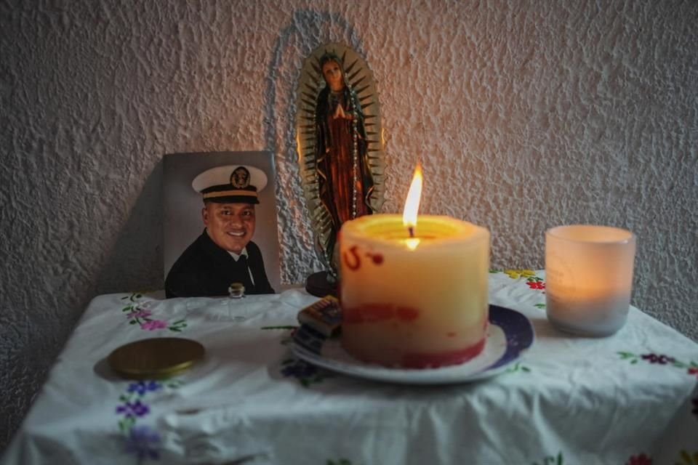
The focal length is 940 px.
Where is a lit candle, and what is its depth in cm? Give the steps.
Location: (414, 287)
Edges: (418, 166), (422, 367)
Span in the image = sqrt((422 - 418)**2 + (367 - 166)**2) = 201 px
Physical span ~ 15.9 cm
Distance from the camera = focal length * physical span / span in the image = 940 * 15.9 / 201 = 74.4 cm
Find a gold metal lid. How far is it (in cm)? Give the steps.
Location: (155, 357)
Edges: (109, 363), (205, 351)
Span in the image = sqrt((205 - 109)**2 + (363 - 351)**2) = 97 px
Physical span ~ 8.0 cm
Distance from the camera = focal length * physical span / span in the image = 940 * 8.0 / 97 = 77.5 cm
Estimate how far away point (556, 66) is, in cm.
106.3
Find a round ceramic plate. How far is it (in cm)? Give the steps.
Location: (475, 368)
Edges: (297, 355), (532, 342)
Span in the image = sqrt((532 - 297)**2 + (355 - 342)**2) = 235 px
Physical span ~ 19.4 cm
Distance from the camera = focal length * physical span / span in the image = 940 * 19.4 / 235 = 77.6 cm
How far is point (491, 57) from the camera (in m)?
1.05
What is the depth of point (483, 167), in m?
1.07
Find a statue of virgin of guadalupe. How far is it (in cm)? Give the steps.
Location: (337, 150)
Edges: (335, 291), (339, 45)
Span in the image = sqrt((339 - 335)**2 + (291 - 45)**2) = 246 px
Physical span ~ 25.6 cm
Distance from the camera = focal length * physical span / span in the image = 940 * 25.6 / 246 = 97.8 cm
